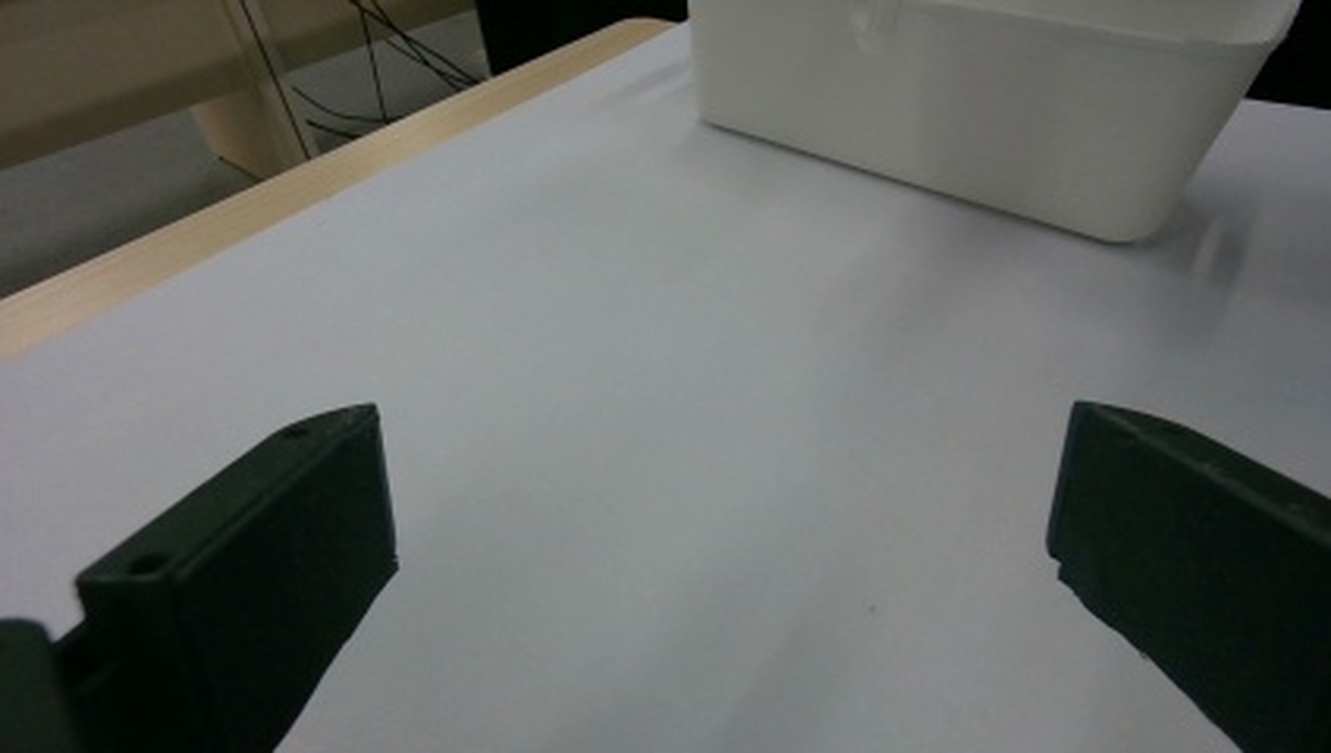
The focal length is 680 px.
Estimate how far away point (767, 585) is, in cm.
20.9
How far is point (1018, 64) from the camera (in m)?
0.296
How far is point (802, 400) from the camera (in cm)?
26.5
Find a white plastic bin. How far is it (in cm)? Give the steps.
Location: (977, 108)
Edges: (704, 120), (1225, 120)
Size in pixels = 1225 - 704 = 521 px
Physical size ≈ 25.8 cm
Distance = focal length × physical size / size in pixels = 680 × 25.8 / 521 = 33.7 cm
